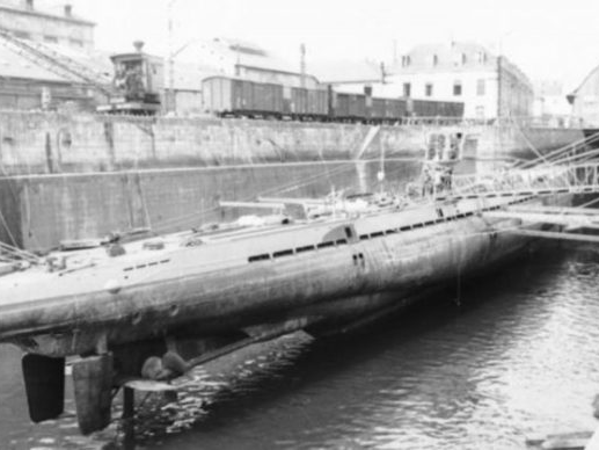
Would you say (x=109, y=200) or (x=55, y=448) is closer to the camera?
(x=55, y=448)

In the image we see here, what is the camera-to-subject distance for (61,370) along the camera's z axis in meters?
17.3

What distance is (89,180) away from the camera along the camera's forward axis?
31623 mm

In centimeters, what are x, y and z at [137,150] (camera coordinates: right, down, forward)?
(-862, -397, 3513)

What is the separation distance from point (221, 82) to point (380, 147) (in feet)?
54.9

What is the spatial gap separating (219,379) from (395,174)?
40483 mm

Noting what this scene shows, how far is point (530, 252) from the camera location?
4106 cm

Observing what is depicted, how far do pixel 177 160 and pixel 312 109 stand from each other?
18572 millimetres

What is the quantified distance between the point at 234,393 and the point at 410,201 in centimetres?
1689

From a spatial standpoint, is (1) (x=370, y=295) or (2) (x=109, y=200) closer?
(1) (x=370, y=295)

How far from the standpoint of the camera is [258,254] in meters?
22.0

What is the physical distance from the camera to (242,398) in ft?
62.9

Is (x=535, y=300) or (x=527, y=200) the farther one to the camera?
(x=527, y=200)

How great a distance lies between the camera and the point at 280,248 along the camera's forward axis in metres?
22.8

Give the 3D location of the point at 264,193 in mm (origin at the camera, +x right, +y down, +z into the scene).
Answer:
(-2306, -2105, 44194)

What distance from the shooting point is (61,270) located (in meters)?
18.2

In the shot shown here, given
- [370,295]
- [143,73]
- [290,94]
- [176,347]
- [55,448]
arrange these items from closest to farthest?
[55,448]
[176,347]
[370,295]
[143,73]
[290,94]

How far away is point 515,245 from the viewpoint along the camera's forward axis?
122ft

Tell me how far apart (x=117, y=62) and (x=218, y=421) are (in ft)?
105

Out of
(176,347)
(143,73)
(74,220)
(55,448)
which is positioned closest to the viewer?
(55,448)

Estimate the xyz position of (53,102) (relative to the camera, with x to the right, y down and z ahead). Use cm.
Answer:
(-1759, -876, 4697)

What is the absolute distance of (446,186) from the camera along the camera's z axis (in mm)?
34947

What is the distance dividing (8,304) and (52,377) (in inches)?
87.5
